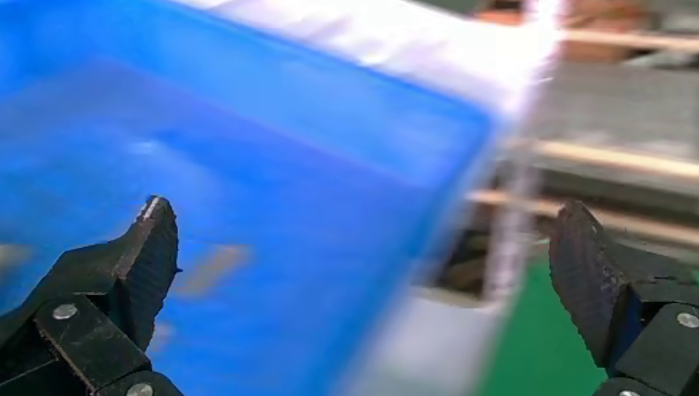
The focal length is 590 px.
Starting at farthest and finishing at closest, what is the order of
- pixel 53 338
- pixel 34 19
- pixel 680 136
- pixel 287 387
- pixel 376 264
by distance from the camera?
pixel 680 136, pixel 34 19, pixel 376 264, pixel 287 387, pixel 53 338

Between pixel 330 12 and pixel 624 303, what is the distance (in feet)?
1.894

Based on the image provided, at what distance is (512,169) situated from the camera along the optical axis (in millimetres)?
690

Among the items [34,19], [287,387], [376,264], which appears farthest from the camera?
[34,19]

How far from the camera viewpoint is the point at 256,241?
330 millimetres

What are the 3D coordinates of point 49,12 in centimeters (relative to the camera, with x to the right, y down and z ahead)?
(-22.5, -13.9, 42.9)

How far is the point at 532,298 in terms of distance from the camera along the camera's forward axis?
0.719m

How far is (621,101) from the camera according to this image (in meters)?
1.119

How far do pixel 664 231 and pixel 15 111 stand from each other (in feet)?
3.043

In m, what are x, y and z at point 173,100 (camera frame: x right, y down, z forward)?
(-0.133, -0.074, 0.437)

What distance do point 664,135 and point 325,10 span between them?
0.669 metres

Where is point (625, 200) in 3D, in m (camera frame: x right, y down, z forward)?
(0.452, 0.003, 0.970)

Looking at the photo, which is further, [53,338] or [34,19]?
[34,19]

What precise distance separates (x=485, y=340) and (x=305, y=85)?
18.01 inches

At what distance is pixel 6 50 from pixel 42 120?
2.50 inches

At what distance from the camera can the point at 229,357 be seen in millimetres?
268

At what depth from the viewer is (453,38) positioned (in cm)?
61.2

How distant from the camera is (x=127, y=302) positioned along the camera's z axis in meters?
0.118

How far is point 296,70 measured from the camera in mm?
410

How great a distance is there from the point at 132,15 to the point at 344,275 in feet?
0.917

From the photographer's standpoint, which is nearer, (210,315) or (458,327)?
(210,315)

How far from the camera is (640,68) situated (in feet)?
4.088

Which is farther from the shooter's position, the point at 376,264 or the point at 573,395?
the point at 573,395
